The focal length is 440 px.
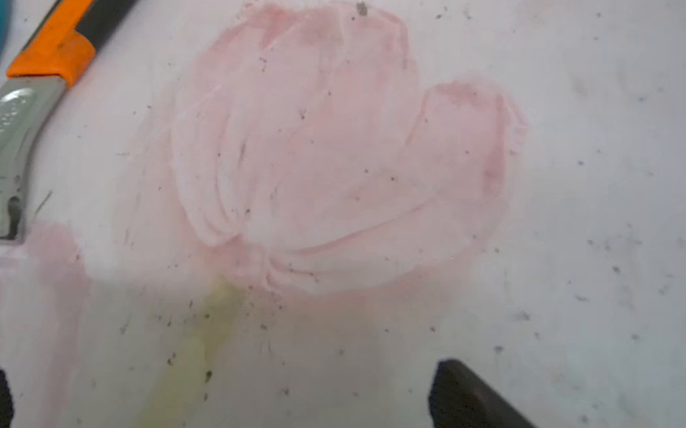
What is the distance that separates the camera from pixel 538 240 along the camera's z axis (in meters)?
0.15

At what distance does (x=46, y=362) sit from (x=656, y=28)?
0.724 feet

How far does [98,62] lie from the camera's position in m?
0.14

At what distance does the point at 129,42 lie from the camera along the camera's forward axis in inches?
5.90

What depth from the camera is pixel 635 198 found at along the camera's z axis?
0.507 ft

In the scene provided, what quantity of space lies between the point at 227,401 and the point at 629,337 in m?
0.10

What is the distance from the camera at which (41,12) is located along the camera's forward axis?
5.84 inches

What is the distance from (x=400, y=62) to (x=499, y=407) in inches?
4.17

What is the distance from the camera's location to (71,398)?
0.11 metres

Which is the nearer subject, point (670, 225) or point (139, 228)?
point (139, 228)

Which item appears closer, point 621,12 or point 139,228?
point 139,228

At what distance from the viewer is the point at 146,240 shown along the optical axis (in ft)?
0.42

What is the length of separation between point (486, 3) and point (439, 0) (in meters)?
0.02

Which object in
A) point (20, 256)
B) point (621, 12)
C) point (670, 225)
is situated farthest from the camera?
point (621, 12)

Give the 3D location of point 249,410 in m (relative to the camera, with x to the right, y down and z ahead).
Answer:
(-0.025, 0.047, 0.120)

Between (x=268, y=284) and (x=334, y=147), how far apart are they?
0.154ft

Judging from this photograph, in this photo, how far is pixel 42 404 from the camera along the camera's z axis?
0.365 feet

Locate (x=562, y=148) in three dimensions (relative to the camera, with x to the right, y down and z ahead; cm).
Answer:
(6.4, -2.1, 15.7)

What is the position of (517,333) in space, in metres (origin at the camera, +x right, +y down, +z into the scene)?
(0.042, 0.027, 0.137)

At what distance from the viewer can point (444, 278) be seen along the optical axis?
0.14 meters

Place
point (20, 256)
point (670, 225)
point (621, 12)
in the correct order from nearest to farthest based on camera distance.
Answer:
1. point (20, 256)
2. point (670, 225)
3. point (621, 12)

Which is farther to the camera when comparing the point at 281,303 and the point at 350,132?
the point at 350,132

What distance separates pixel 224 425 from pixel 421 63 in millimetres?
124
